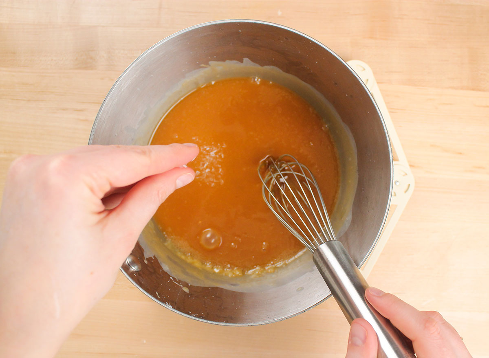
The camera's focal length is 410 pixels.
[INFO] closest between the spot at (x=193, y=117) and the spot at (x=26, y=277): The spot at (x=26, y=277).
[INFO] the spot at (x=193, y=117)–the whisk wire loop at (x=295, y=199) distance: 10 cm.
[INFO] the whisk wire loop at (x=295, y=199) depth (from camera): 30 cm.
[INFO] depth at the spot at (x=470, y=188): 33 cm.
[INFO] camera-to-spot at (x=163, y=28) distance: 33 cm.
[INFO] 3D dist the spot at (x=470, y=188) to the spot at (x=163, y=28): 28 cm.
